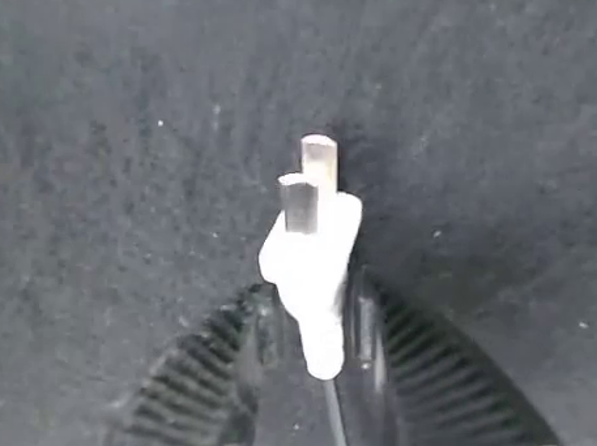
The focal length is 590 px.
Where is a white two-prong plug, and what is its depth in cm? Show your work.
Pixel: (311, 253)
Opposite edges: (260, 250), (349, 260)
Size in the image = sqrt((349 - 260)**2 + (260 - 250)**2) = 90 px
Physical size ~ 1.7 cm
Distance = focal length * physical size / size in the image = 590 * 1.7 / 90 = 11.1 cm
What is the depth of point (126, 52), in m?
0.102
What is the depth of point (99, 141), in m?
0.110
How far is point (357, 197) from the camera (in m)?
0.112
